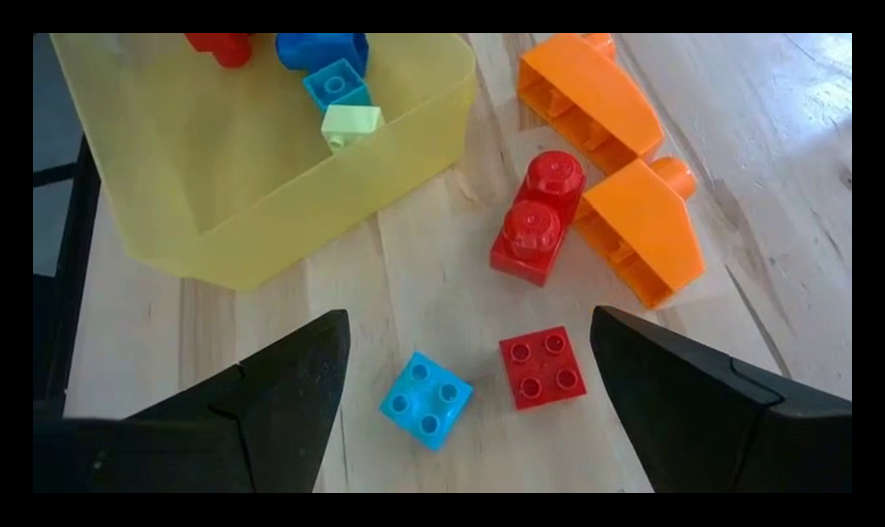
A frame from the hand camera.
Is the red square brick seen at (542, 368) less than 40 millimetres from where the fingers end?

No

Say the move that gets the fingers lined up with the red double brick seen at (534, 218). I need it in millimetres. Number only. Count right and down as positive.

+34, -5

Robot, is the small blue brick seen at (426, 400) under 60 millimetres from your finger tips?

No

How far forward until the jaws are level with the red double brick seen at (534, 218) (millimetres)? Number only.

95

